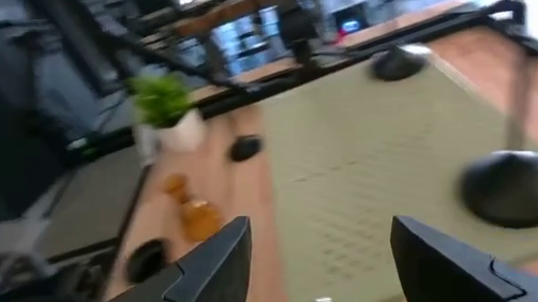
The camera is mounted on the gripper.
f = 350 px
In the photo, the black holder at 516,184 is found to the right of the gripper.
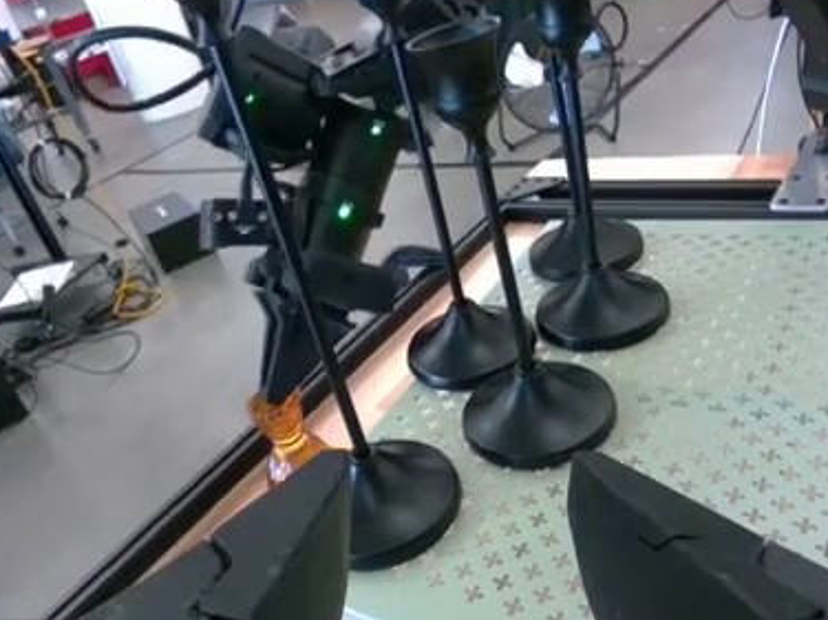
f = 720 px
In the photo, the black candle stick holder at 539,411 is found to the right of the gripper.
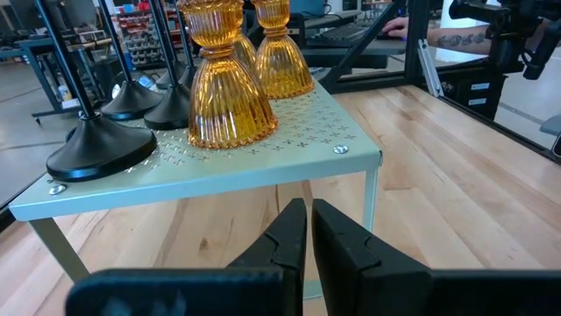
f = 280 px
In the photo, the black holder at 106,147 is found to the left of the gripper.
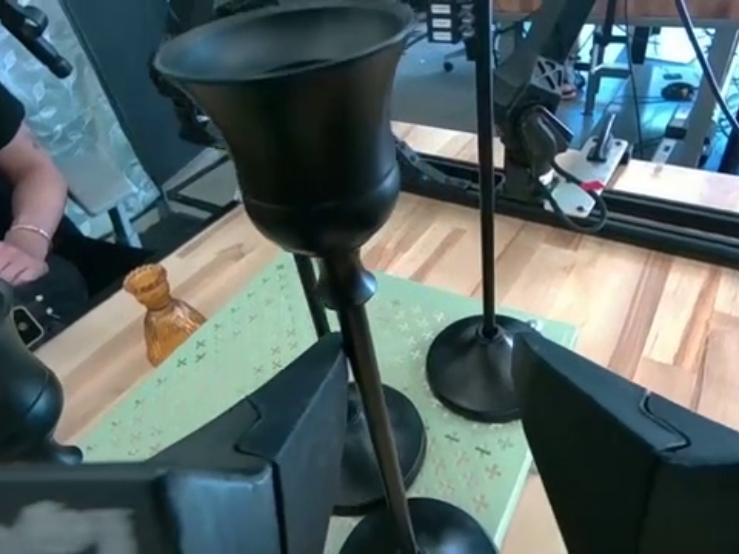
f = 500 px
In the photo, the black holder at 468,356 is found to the right of the gripper.
